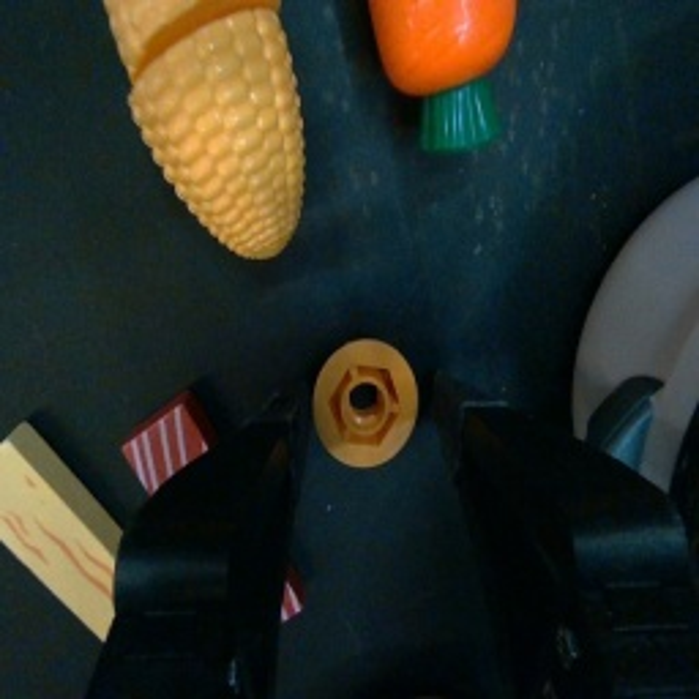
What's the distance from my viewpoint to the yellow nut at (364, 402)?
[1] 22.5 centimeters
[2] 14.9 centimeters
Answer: [2] 14.9 centimeters
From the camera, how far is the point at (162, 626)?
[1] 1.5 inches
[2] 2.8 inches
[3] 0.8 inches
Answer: [2] 2.8 inches
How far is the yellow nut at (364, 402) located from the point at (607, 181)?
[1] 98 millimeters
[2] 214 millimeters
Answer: [1] 98 millimeters
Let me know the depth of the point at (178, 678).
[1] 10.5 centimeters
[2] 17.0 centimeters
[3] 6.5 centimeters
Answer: [3] 6.5 centimeters
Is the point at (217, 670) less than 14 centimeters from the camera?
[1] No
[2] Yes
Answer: [2] Yes
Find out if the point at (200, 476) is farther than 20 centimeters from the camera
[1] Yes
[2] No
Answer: [2] No
